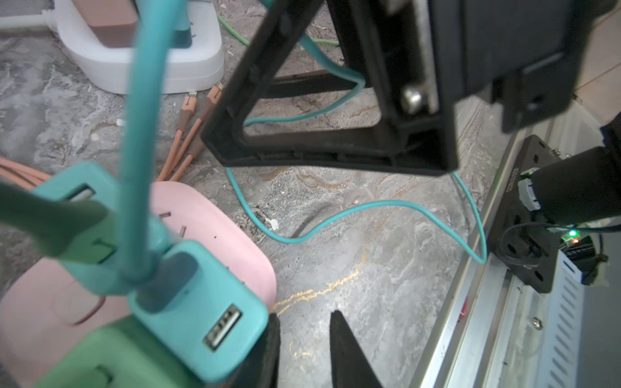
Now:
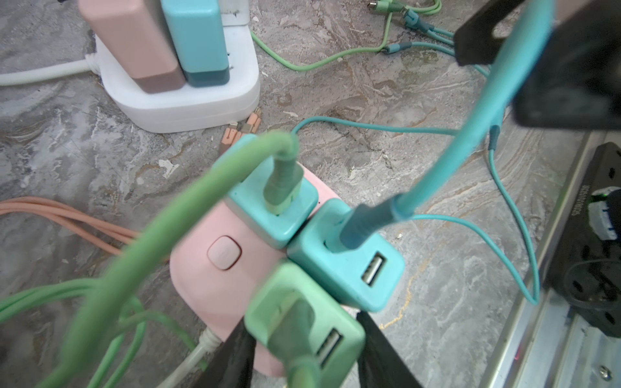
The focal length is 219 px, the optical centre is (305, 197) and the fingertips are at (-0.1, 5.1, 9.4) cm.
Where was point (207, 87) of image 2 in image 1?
[168, 48]
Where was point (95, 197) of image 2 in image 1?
[42, 149]
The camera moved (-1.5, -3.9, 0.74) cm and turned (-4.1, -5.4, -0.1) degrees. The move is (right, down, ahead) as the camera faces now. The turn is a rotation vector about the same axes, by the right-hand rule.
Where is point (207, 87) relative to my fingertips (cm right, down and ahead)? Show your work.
Match in image 1: (168, 48)
Lens distortion: small
With the camera's turn undone = (168, 48) rotated by (4.1, 5.4, 0.1) degrees = (189, 33)
Disparity in y = 33 − 87 = -54 px
Pixels from centre = 33 − 197 = -164 px
Depth = (focal length × move down − pixels from centre × move ahead) ÷ disparity = (219 × (-3.9) − (-164) × 0.74) ÷ (-54) = (-854.1 − (-121.36)) ÷ (-54) = -732.74 ÷ (-54) = 13.6 cm
Right of the camera ≈ -6.1 cm
Down from the camera ≈ -6.4 cm
Offset = (right, down, depth) − fingertips = (-6.1, -6.4, 13.6) − (-0.1, 5.1, 9.4) = (-6.0, -11.5, 4.2) cm
Would the fingertips close on that exact spot? no
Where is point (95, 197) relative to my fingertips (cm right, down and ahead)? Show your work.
Match in image 1: (42, 149)
Lens distortion: small
With the camera's turn undone = (42, 149) rotated by (4.1, 5.4, 0.1) degrees = (84, 138)
Disparity in y = 138 − 197 = -59 px
Pixels from centre = 138 − 197 = -59 px
Depth = (focal length × move down − pixels from centre × move ahead) ÷ disparity = (219 × (-3.9) − (-59) × 0.74) ÷ (-59) = (-854.1 − (-43.66)) ÷ (-59) = -810.44 ÷ (-59) = 13.7 cm
Right of the camera = (x − centre x) × depth ÷ focal length = (95 − 305) × 13.7 ÷ 219 = -13.1 cm
Down from the camera = (y − centre y) × depth ÷ focal length = (197 − 197) × 13.7 ÷ 219 = 0.0 cm
Offset = (right, down, depth) − fingertips = (-13.1, 0.0, 13.7) − (-0.1, 5.1, 9.4) = (-13.0, -5.1, 4.3) cm
Would the fingertips close on that exact spot? no
